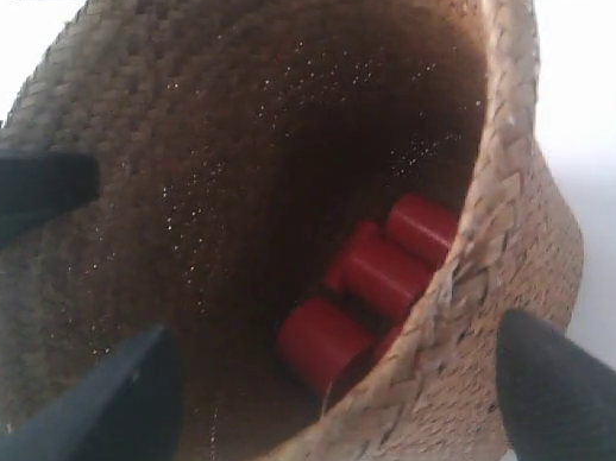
The depth offset of the spot at pixel [592, 48] relative to the spot at pixel [118, 204] is 12.5 centimeters.
Going straight from the spot at pixel [62, 109] to the spot at pixel [314, 210] covers 15.3 centimeters.
Depth-wise, the spot at pixel [555, 132] exceeds the spot at pixel [62, 109] by 14.3 centimeters.
Measured from the camera, the closer of the spot at pixel [314, 210] and the spot at pixel [187, 190] is the spot at pixel [187, 190].
The picture puts the spot at pixel [55, 231] at a depth of 24.6 centimeters.
As the crow flies, the spot at pixel [55, 231] to the spot at pixel [592, 48] is 35.4 centimeters.
The distance of the spot at pixel [187, 190] from the spot at pixel [555, 132] is about 24.5 centimeters.
